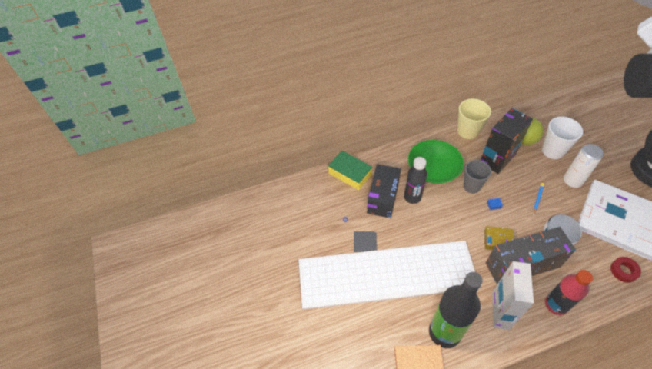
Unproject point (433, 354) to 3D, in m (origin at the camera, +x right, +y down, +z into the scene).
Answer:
(0.238, 0.377, 1.023)

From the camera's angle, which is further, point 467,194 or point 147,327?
point 467,194

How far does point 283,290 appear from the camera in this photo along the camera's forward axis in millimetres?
1146

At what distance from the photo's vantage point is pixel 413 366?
3.311 ft

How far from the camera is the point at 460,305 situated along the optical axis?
0.88m

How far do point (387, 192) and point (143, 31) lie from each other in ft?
4.34

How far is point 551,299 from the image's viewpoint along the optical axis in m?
1.06

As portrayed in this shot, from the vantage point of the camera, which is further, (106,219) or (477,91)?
(477,91)

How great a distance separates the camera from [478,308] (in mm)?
900

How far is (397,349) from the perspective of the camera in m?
1.03

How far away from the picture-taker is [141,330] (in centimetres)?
110.1

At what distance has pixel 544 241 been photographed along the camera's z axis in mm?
1086

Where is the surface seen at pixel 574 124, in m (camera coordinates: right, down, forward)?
(0.704, -0.171, 1.302)

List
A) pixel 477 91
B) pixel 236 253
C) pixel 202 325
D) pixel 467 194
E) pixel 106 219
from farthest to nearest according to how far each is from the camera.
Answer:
pixel 477 91 > pixel 106 219 > pixel 467 194 > pixel 236 253 > pixel 202 325

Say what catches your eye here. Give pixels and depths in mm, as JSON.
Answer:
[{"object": "can", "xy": [583, 165], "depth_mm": 1210}, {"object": "box", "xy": [505, 139], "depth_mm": 1218}, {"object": "cup", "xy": [476, 172], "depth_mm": 1288}]

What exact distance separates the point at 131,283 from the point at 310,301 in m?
0.46

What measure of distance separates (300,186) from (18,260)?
1427 mm

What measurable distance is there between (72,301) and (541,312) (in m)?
1.71
